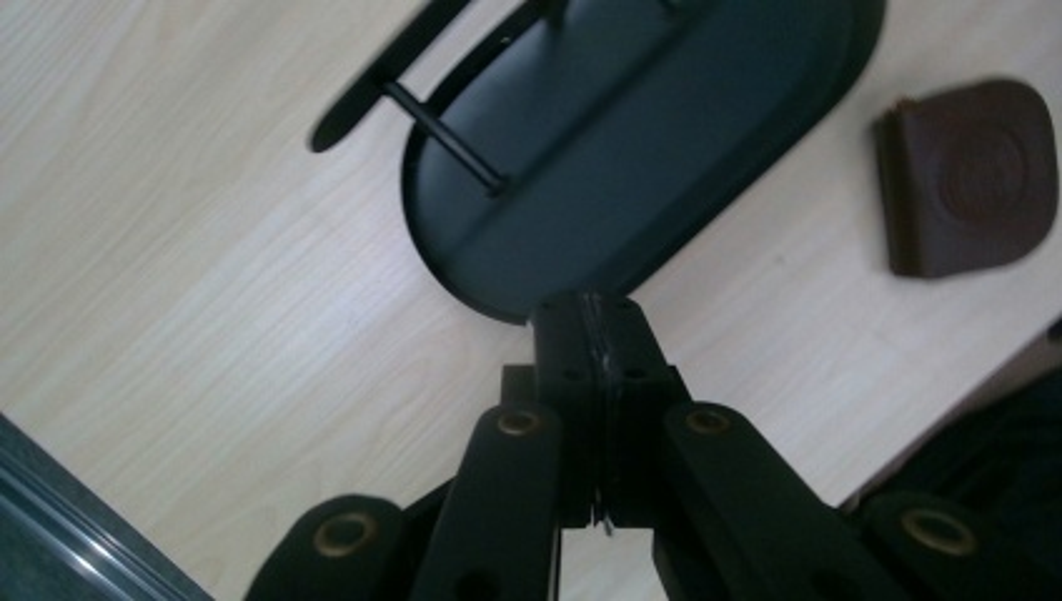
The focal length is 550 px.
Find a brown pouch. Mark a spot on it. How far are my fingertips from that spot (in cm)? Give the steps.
Where the fingertips would meet: pixel (577, 336), depth ~ 11.4 cm
Brown pouch: pixel (968, 164), depth ~ 29.4 cm
Ahead = object depth - fingertip depth = 29.4 - 11.4 = 18.0 cm
Right of the fingertips ~ 22.8 cm
Down from the fingertips ~ -8.2 cm
Distance = sqrt(ahead**2 + right**2 + down**2) = sqrt(18.0**2 + 22.8**2 + (-8.2)**2) = 30.2 cm
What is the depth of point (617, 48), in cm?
30.6
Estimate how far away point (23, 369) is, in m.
0.319
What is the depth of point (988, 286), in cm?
33.5
